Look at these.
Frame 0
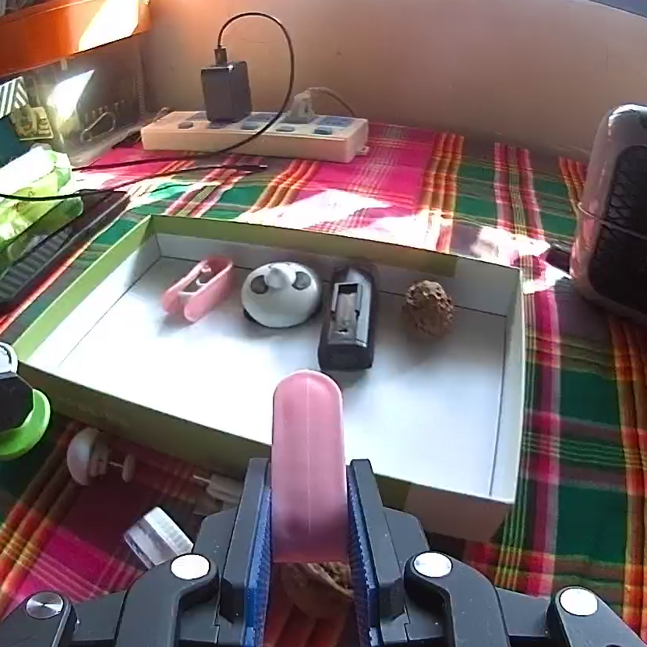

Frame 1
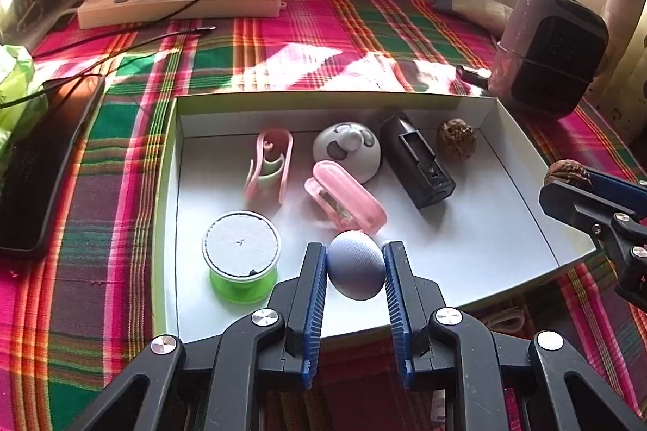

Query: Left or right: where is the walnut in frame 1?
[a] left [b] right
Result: b
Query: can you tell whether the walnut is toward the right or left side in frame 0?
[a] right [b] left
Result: a
